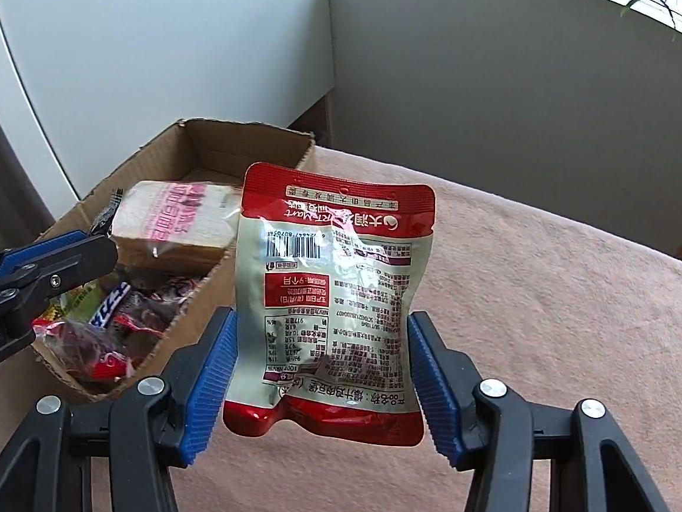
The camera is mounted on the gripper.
Query: Width across the red snack packet at <330, 254>, please. Roughly is fine.
Result: Best guess: 5 centimetres.
Query: I want to know how far the red snack packet at <330, 254> is from the camera. Roughly is fine.
Result: Close to 12 centimetres.
Query: Distance from the cardboard box at <193, 150> to the red snack packet at <330, 254>? Roughly is fine.
Result: That's roughly 30 centimetres.
